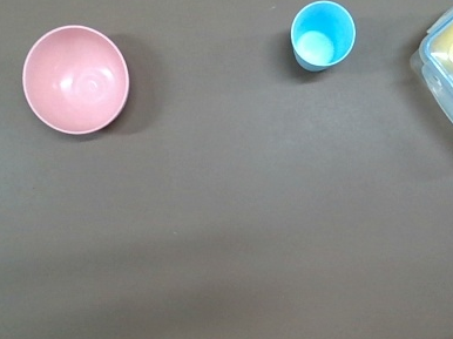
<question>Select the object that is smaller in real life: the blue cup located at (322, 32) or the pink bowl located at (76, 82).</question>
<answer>blue cup</answer>
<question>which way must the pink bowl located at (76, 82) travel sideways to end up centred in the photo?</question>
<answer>right</answer>
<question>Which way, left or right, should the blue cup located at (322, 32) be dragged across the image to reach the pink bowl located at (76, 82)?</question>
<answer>left</answer>
